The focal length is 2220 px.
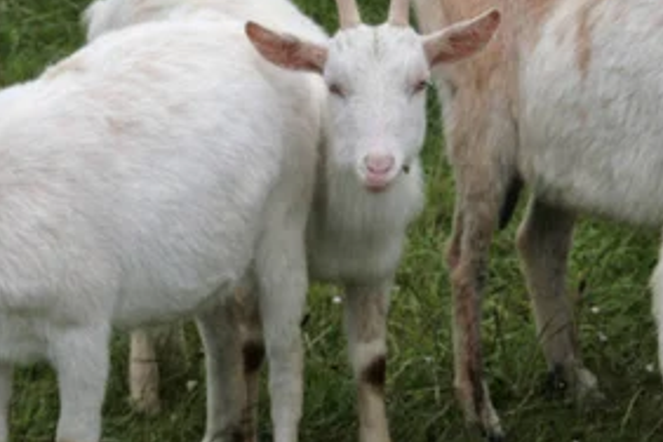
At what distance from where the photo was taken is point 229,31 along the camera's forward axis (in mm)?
6154

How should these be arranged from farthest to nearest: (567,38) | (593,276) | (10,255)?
(593,276), (567,38), (10,255)

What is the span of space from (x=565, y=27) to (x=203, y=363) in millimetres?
1619

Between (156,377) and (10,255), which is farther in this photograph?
(156,377)

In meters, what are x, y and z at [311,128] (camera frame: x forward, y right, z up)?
(6.12, -0.06, 0.26)

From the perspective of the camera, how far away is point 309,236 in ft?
20.4

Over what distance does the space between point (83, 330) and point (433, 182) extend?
8.68ft

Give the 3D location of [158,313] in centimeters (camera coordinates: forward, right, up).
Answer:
(571, -44, -24)

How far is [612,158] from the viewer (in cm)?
630

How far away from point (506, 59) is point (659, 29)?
53 centimetres

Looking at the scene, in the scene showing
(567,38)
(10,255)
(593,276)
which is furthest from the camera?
(593,276)

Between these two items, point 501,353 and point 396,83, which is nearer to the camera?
point 396,83

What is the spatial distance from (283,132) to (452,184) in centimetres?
206

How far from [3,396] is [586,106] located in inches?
73.2

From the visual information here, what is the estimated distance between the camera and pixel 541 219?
6949 millimetres

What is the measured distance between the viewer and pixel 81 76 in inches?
230

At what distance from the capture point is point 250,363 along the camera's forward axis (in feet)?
21.3

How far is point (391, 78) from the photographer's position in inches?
229

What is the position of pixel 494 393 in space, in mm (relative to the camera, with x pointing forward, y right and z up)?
(6988, 514, -544)

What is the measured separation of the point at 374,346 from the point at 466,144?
28.8 inches

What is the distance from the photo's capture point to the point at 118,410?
678 cm

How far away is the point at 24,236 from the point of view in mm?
5443

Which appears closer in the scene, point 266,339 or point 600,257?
point 266,339
